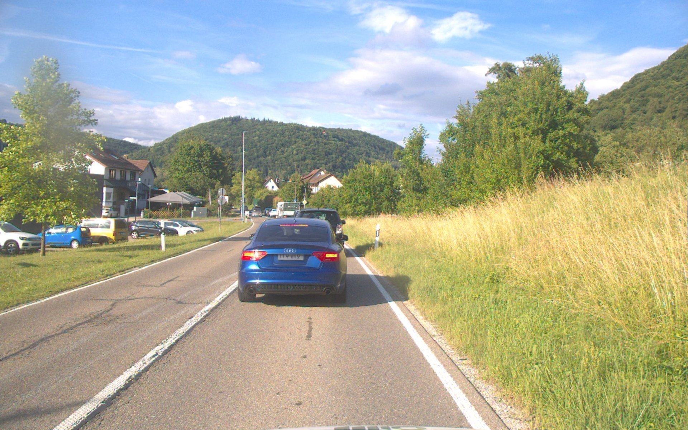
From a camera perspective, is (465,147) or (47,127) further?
(465,147)

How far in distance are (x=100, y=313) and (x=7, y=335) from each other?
1.62 metres

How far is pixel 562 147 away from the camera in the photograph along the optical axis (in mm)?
30543

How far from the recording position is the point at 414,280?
12.2 meters

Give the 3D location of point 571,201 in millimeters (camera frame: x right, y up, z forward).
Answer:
(5608, 242, 14616)

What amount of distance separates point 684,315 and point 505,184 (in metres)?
17.1

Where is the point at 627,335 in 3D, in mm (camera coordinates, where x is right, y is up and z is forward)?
(3031, -1289, 6311)

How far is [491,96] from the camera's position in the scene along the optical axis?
99.5 ft

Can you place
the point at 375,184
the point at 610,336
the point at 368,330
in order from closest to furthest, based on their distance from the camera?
the point at 610,336 < the point at 368,330 < the point at 375,184

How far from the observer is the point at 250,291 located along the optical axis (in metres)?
9.04

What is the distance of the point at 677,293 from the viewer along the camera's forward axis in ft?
19.2

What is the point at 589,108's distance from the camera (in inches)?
1313

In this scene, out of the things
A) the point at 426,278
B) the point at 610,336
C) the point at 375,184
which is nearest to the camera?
the point at 610,336

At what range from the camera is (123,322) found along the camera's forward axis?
309 inches

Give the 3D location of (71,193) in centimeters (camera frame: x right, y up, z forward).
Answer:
(-1162, 73, 2414)

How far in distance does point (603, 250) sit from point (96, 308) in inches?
294

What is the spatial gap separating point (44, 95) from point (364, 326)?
21.2m

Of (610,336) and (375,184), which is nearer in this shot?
(610,336)

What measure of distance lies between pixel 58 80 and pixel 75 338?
2077cm

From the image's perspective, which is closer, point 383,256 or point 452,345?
point 452,345

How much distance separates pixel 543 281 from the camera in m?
9.09

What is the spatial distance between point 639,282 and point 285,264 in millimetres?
4902

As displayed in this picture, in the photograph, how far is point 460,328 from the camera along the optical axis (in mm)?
7104
